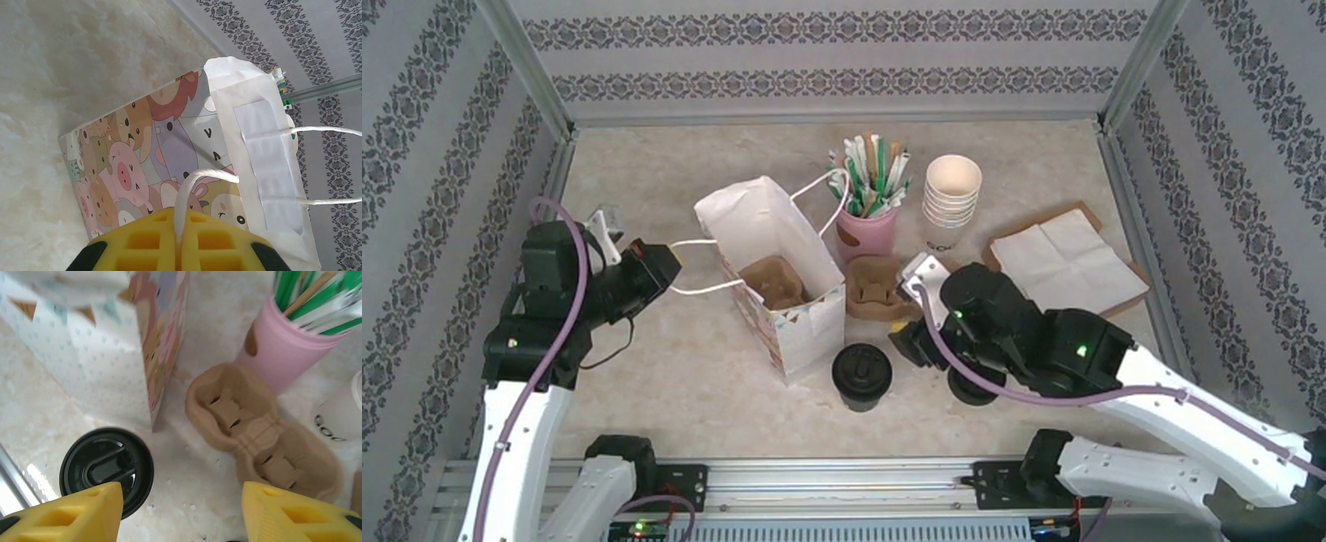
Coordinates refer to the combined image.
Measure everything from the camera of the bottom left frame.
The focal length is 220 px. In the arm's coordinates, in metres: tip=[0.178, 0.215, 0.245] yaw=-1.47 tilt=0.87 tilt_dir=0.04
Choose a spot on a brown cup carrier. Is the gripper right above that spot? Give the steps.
Brown cup carrier: pixel (263, 441)
Where the gripper would land: (170, 502)
Error right in the picture ≈ 0.107 m
Error up in the picture ≈ 0.065 m
Picture right, in the arm's axes = (cos(yaw), sin(yaw)) = (cos(-1.47), sin(-1.47)) = (0.101, -0.995)
Picture up, in the arm's axes = (-sin(yaw), cos(yaw)) = (0.995, 0.101)
Move = error right × picture right + error up × picture up = 0.107 × (0.101, -0.995) + 0.065 × (0.995, 0.101) = (0.075, -0.100) m
Goal = tip + move = (0.178, 0.215) + (0.075, -0.100) = (0.253, 0.115) m
Length of the move = √(0.075² + (-0.100)²) = 0.125 m
Lined up (within 0.02 m)? 0.125 ≥ 0.02, so no
